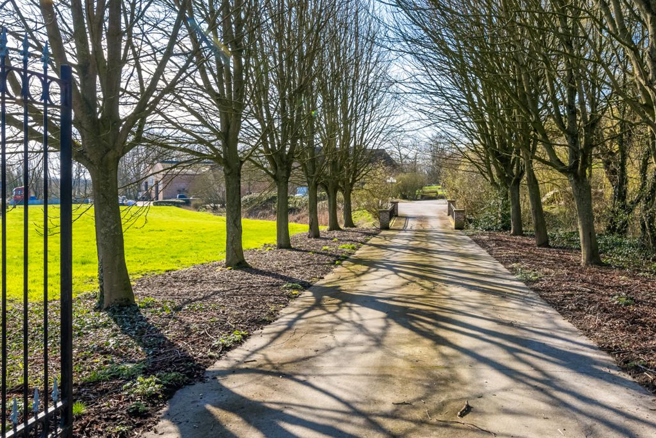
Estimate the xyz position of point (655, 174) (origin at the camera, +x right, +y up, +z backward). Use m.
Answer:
(9.54, 1.28, -15.59)

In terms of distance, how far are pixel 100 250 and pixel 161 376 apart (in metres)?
3.82

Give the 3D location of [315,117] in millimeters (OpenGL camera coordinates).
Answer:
(-353, 3667, -20726)

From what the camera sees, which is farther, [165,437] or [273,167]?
[273,167]

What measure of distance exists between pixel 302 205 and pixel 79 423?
38.9 metres

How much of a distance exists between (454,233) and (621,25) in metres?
15.6

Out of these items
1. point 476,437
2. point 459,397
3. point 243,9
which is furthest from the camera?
point 243,9

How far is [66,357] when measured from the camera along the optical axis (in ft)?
11.6

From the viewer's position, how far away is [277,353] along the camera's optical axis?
262 inches

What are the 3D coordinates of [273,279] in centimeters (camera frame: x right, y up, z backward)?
(-101, -120, -1173)

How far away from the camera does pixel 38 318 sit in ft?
31.0

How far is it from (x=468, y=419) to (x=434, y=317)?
11.5 feet

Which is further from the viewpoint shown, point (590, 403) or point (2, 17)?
point (2, 17)

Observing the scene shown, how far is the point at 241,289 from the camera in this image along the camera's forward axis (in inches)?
419

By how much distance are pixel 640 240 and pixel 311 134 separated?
1096cm

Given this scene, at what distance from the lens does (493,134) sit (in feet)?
61.2

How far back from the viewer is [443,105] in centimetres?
1912

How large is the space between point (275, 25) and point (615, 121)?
10800mm

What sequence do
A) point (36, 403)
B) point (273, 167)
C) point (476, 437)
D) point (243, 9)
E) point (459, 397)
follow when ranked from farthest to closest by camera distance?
point (273, 167)
point (243, 9)
point (459, 397)
point (476, 437)
point (36, 403)

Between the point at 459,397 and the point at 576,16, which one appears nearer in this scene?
the point at 459,397

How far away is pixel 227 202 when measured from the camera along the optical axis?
13.8 metres

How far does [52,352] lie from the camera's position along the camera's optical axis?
23.6 ft

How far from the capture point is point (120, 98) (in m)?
9.18
